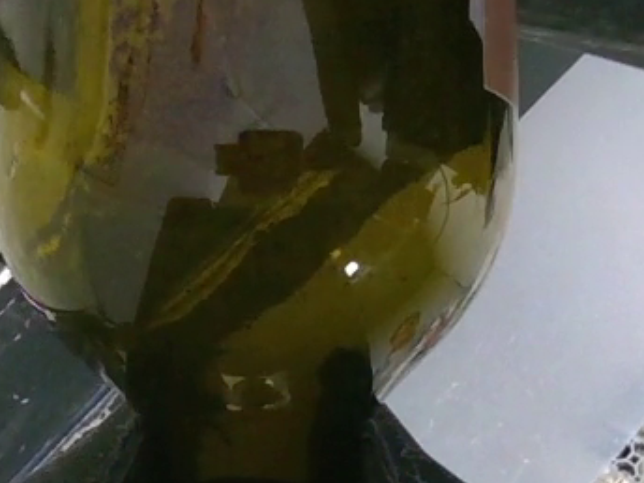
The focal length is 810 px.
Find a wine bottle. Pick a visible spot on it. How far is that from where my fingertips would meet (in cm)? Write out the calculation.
Where the fingertips would meet: pixel (267, 399), depth: about 14.9 cm
Wine bottle: pixel (251, 42), depth: about 8.5 cm
Ahead = object depth - fingertip depth = 8.5 - 14.9 = -6.4 cm
Right of the fingertips: about 0.1 cm
Down from the fingertips: about -4.5 cm
Straight-line distance = sqrt(ahead^2 + right^2 + down^2) = sqrt((-6.4)^2 + 0.1^2 + (-4.5)^2) = 7.8 cm
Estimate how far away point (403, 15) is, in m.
0.088
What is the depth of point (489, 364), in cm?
44.0
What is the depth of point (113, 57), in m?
0.087
